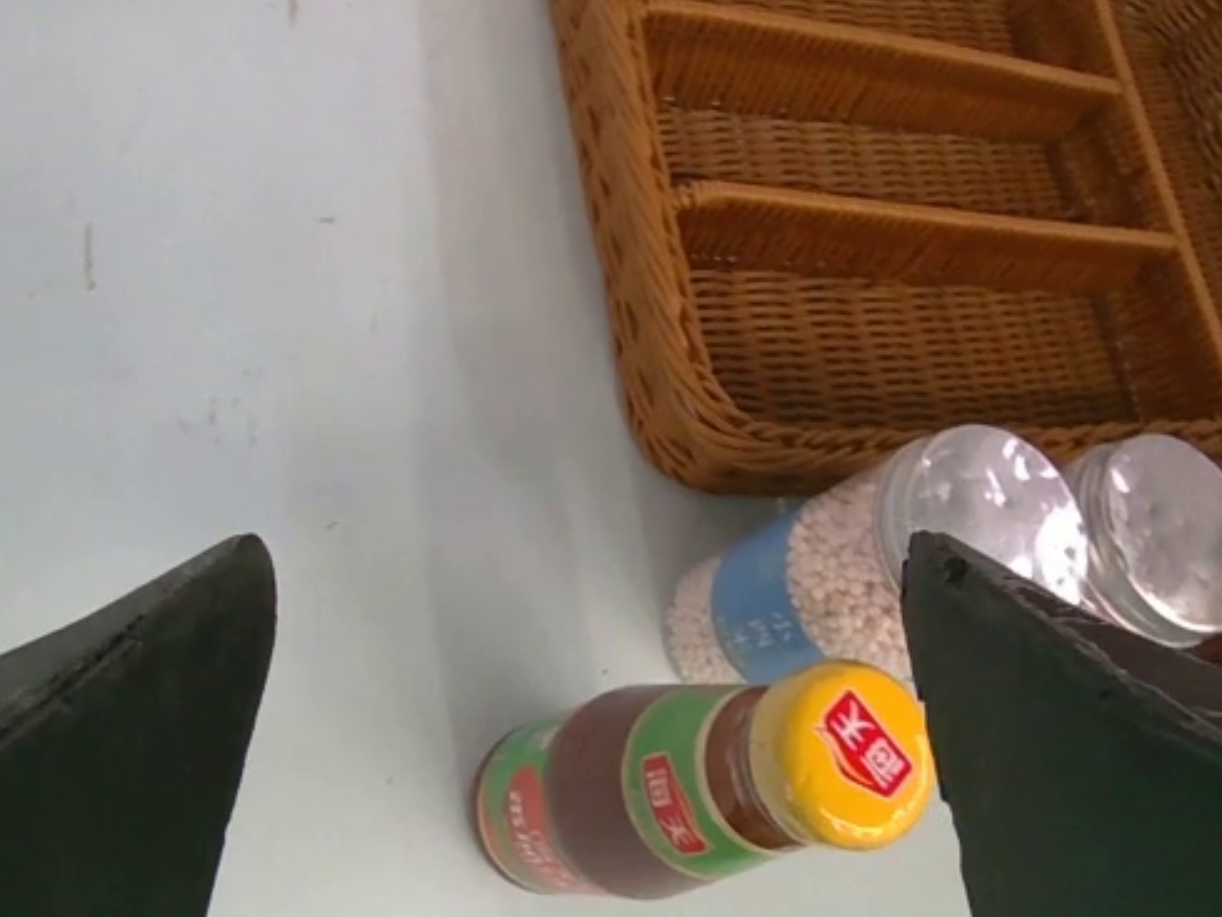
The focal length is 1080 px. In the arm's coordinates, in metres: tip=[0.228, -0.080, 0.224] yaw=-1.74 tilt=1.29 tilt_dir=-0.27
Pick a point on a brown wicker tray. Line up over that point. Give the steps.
Brown wicker tray: at (1023, 263)
Where the gripper would land: (357, 734)
Offset right in the image ≈ 0.270 m
Offset up in the image ≈ 0.208 m
Image right, in the arm's axes = (cos(yaw), sin(yaw)) = (cos(-1.74), sin(-1.74)) = (-0.168, -0.986)
Image up, in the arm's axes = (-sin(yaw), cos(yaw)) = (0.986, -0.168)
Move = offset right * image right + offset up * image up = 0.270 * (-0.168, -0.986) + 0.208 * (0.986, -0.168) = (0.160, -0.301) m
Target = tip + move = (0.228, -0.080) + (0.160, -0.301) = (0.388, -0.381) m
Distance to move = sqrt(0.160^2 + (-0.301)^2) = 0.341 m
Lined up already (within 0.02 m)? 0.341 >= 0.02, so no
